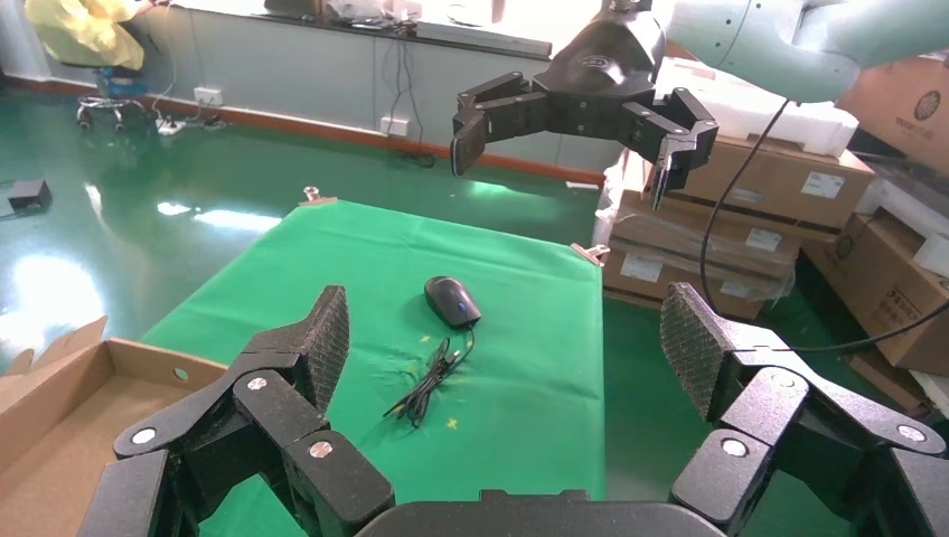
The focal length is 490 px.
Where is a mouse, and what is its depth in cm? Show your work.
Pixel: (452, 301)
Endpoints: (438, 316), (466, 287)
Size in pixels = √((466 − 438)² + (316 − 287)²) = 40 px
Real size ≈ 6.0 cm
Distance = focal length × real size ÷ size in pixels = 490 × 6.0 ÷ 40 = 73.5 cm
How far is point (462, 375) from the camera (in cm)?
61.4
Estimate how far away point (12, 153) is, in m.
2.666
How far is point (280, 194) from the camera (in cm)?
256.3
